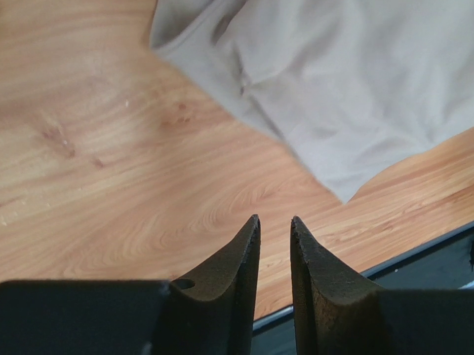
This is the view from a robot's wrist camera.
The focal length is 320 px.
Prompt: From fingertips to the cloth at (361, 78), what's the distance?
(1) 37 cm (2) 20 cm
Response: 2

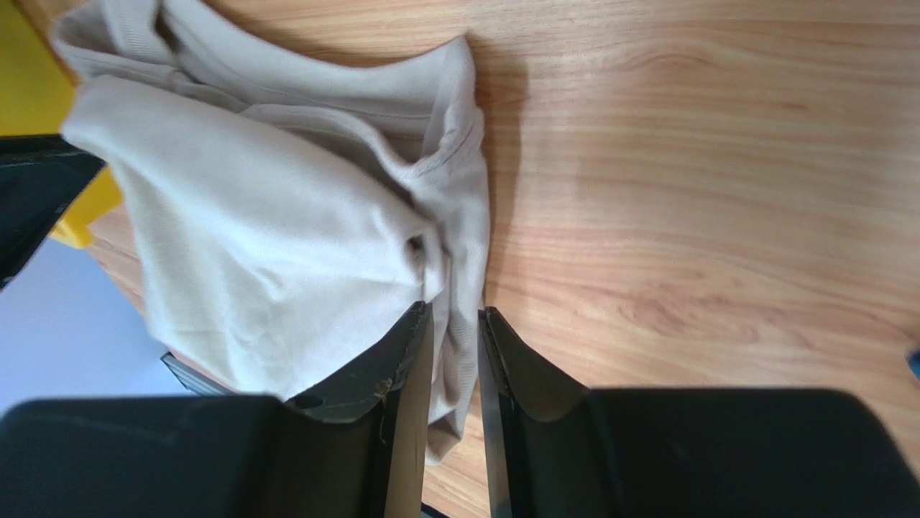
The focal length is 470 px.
Prompt: From fingertips to the beige fabric at (298, 166), what's the distance?
(1) 8 cm (2) 12 cm (3) 4 cm (4) 5 cm
Response: 1

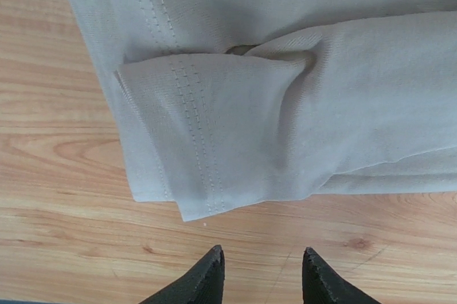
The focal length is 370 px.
Prompt: From fingertips to the beige cloth at (398, 101), what's the distance?
(1) 33 cm (2) 8 cm (3) 17 cm
Response: 2

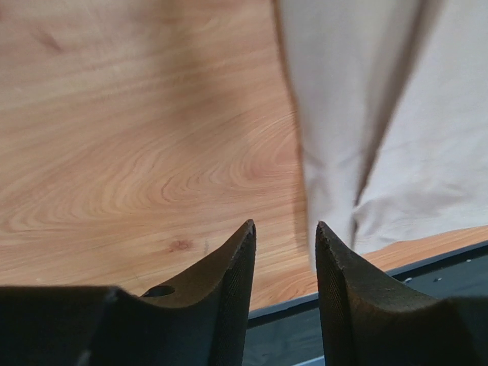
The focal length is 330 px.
Prompt: From fingertips to the beige cloth at (438, 83), what's the distance?
(1) 7 cm (2) 13 cm (3) 26 cm
Response: 2

